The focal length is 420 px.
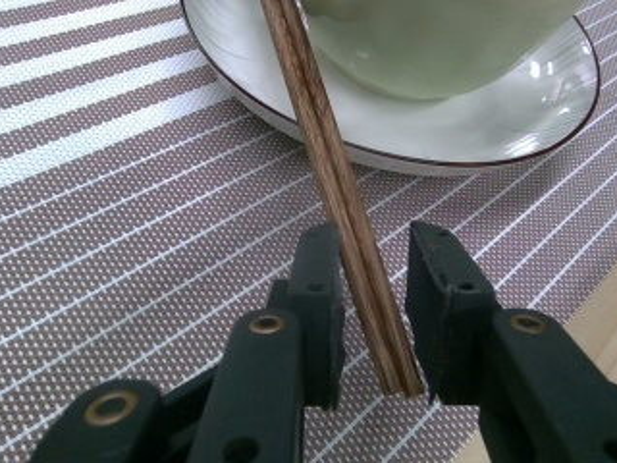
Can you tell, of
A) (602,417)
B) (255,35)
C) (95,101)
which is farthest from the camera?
(255,35)

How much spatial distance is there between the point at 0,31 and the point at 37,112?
0.164 ft

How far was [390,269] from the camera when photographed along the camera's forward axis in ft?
0.462

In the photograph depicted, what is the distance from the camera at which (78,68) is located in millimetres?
175

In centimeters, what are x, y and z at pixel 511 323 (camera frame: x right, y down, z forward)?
(3.4, 1.5, 6.8)

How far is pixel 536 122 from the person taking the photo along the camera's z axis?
0.171 m

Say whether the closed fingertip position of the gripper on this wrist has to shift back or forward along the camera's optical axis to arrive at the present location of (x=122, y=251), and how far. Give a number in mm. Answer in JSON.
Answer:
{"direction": "forward", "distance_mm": 24}

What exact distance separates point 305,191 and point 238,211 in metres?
0.026

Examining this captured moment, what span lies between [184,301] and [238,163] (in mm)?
58

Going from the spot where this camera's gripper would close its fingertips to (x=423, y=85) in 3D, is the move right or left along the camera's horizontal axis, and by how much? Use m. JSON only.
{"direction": "right", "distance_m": 0.027}

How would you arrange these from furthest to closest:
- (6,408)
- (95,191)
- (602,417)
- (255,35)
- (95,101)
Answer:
(255,35) > (95,101) > (95,191) > (6,408) > (602,417)

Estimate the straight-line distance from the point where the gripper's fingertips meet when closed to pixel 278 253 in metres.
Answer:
0.041

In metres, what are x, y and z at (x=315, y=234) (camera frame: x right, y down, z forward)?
(0.002, 0.001, 0.091)

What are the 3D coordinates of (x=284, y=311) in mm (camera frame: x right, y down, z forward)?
(-4, 13, 71)

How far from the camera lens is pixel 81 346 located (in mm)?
121

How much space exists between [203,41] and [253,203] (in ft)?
0.203

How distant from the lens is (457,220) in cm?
16.1

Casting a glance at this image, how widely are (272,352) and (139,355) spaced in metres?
0.073

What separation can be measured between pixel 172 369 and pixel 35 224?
6.6 centimetres

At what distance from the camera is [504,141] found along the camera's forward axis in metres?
0.167

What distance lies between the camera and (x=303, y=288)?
0.073 meters

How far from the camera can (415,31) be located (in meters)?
0.129

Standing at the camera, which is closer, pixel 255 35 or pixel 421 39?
pixel 421 39

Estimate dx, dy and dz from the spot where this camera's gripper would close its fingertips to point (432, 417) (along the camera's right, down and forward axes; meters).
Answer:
(0.020, 0.048, 0.010)

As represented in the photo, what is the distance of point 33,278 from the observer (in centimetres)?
12.9

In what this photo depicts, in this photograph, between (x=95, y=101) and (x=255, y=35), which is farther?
(x=255, y=35)

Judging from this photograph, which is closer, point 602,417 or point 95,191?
point 602,417
